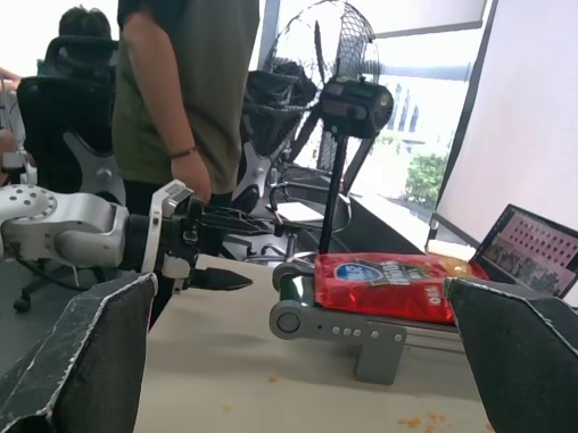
Question: Tell me the distance between the spot at (560,392) and the spot at (290,275). Measure in inches. Return JSON.
Answer: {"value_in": 16.6}

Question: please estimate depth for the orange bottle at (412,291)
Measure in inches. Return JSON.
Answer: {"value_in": null}

Question: bag visible? Return JSON.
Answer: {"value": true}

